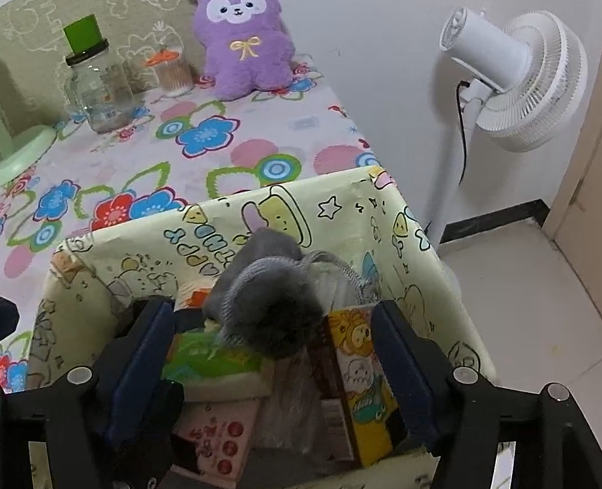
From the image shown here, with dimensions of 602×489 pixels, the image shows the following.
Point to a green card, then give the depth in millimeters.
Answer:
(82, 33), 347 millimeters

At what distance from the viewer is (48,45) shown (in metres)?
0.43

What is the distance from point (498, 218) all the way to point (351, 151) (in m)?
1.03

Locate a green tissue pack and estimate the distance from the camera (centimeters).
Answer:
(212,360), 15.7 centimeters

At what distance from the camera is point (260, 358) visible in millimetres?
155

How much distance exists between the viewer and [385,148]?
78.0 centimetres

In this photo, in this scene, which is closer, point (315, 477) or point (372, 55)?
point (315, 477)

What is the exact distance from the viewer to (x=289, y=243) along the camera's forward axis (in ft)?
0.52

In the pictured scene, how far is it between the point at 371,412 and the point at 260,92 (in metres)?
0.46

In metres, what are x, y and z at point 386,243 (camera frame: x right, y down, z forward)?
(0.044, 0.000, 0.176)

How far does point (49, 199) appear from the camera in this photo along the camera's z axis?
14.57 inches

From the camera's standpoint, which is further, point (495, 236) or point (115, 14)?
point (495, 236)

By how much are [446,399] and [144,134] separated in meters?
0.49

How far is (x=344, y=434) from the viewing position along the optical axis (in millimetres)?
134

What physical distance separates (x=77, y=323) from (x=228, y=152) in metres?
0.27

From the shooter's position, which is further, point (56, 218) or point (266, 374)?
point (56, 218)

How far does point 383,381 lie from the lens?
0.480 feet

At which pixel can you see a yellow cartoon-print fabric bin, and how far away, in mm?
(432, 281), 138 mm

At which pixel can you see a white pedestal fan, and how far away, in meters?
(522, 73), 0.453 meters

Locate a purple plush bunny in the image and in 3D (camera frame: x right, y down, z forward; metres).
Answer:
[246,39], at (-0.072, -0.288, 0.423)

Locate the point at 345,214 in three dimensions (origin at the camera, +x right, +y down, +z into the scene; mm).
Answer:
(25, -17, 196)

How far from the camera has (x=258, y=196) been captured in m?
0.18
